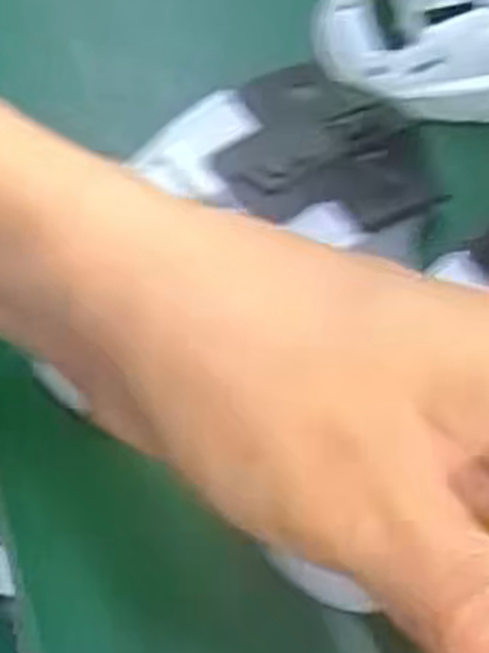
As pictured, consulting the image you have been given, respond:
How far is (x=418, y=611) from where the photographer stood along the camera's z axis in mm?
172

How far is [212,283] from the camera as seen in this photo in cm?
19.1

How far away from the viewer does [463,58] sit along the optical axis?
31.9cm

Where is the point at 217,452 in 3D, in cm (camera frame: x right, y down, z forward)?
(-0.4, 2.0, 18.7)

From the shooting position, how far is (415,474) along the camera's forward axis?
7.52 inches

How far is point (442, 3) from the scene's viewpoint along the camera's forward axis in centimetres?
32.4

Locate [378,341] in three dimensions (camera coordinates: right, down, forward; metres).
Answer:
(0.022, 0.002, 0.190)

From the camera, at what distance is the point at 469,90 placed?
0.323m

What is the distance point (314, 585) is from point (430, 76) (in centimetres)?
14.2

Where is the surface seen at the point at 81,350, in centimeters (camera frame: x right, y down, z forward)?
(-2.8, 0.4, 20.6)

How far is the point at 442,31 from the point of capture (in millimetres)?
317

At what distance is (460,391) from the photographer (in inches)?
7.58

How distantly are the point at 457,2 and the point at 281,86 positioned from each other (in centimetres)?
5.6

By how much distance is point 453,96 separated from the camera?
32.6 cm
